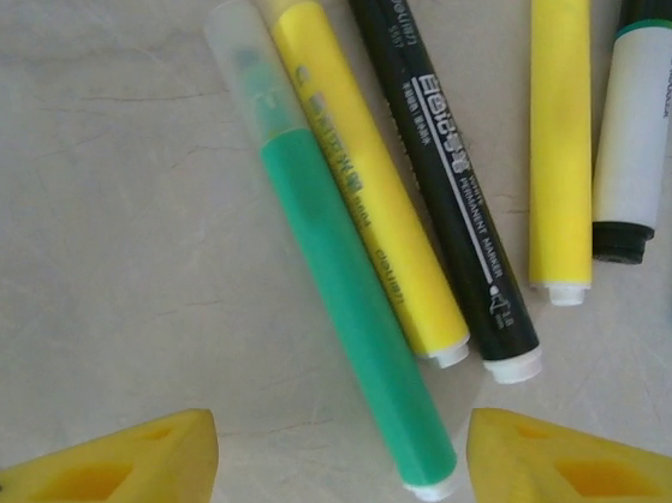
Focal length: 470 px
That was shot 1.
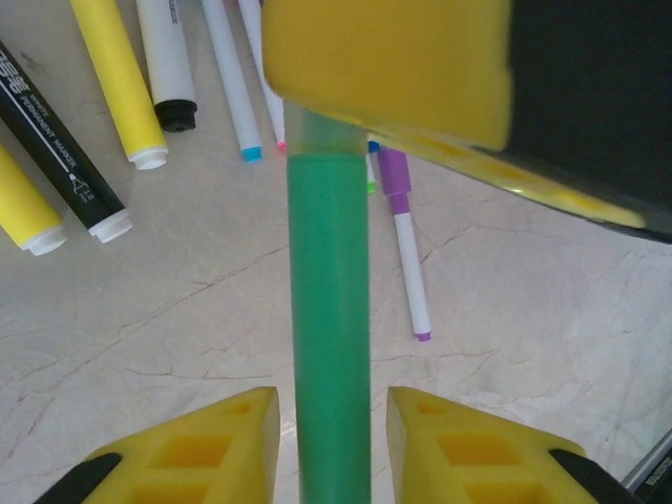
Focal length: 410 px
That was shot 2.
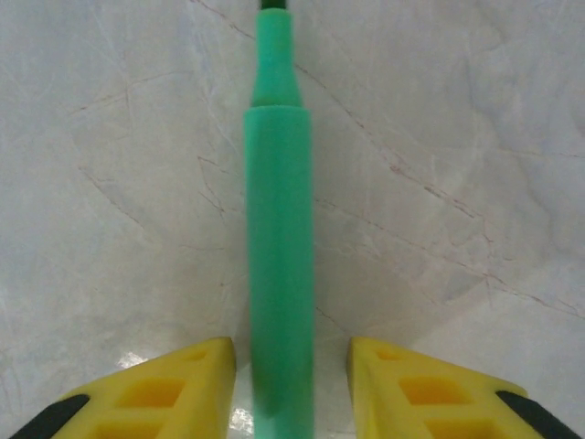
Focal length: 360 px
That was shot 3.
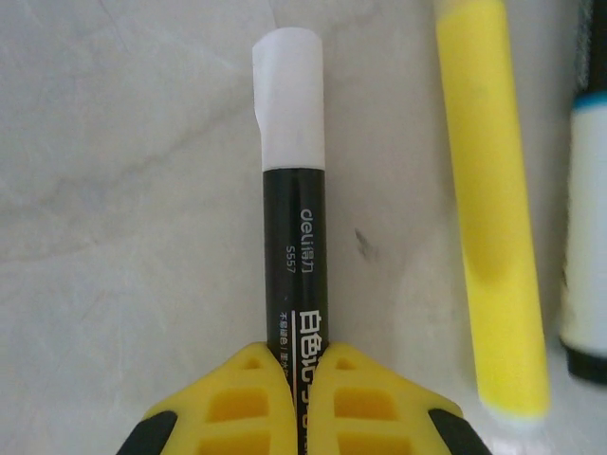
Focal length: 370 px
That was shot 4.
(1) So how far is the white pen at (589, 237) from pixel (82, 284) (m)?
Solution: 0.126
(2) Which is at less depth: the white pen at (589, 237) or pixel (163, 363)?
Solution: white pen at (589, 237)
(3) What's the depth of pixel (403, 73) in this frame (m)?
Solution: 0.095
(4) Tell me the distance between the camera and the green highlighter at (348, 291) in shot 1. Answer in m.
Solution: 0.113
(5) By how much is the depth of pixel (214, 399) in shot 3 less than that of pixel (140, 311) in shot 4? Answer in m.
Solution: 0.030
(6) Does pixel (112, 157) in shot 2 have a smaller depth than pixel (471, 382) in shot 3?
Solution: no
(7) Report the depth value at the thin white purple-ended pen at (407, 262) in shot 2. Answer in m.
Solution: 0.229
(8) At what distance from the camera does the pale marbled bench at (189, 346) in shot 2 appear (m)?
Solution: 0.173
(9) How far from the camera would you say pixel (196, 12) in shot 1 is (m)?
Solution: 0.130
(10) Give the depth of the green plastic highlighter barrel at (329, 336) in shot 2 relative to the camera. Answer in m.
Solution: 0.081
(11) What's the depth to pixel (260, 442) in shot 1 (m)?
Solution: 0.123
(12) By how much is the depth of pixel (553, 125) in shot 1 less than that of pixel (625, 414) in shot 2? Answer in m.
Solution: 0.226
